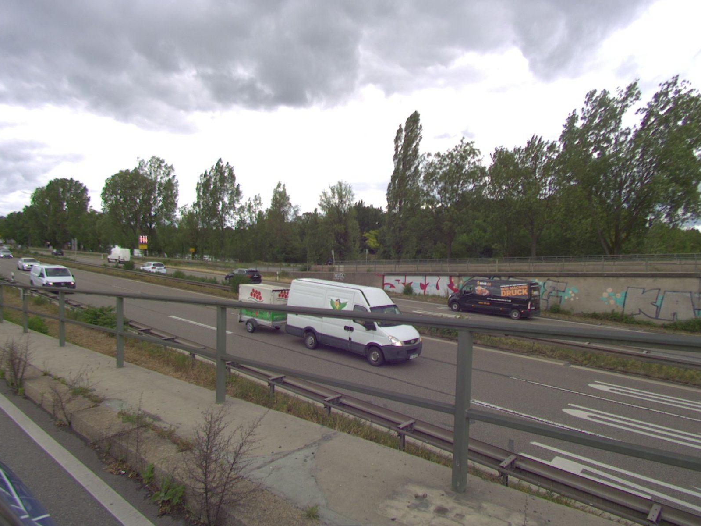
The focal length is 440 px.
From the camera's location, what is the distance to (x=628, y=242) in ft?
143

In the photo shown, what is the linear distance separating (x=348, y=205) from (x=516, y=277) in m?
34.2

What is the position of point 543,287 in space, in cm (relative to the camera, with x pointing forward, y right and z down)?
(2723, 1203, 146)

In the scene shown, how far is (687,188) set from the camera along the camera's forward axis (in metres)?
36.8

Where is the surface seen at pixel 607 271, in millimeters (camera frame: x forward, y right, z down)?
(35084, 20694, 621)

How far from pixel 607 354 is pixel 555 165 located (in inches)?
912

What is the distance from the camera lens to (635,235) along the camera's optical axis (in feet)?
139

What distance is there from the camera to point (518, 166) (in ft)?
137

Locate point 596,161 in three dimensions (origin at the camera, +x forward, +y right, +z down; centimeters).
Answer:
(3809, 2151, -865)

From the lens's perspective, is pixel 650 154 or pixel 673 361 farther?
pixel 650 154

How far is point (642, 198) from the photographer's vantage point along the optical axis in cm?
3901

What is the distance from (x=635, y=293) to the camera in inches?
1121

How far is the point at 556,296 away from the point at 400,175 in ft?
105

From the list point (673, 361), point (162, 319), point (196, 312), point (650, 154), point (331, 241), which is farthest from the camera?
point (331, 241)

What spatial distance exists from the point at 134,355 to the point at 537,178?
122 feet

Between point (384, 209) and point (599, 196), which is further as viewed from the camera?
point (384, 209)

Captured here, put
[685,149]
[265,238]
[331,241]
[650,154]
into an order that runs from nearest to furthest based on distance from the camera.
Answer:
[685,149], [650,154], [331,241], [265,238]

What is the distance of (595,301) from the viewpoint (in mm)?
29961

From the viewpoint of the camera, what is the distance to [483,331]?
20.0 m

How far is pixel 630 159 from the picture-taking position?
37.4 meters

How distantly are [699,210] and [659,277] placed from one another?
48.8 ft

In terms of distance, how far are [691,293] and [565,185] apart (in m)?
12.6

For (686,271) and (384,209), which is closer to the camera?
(686,271)
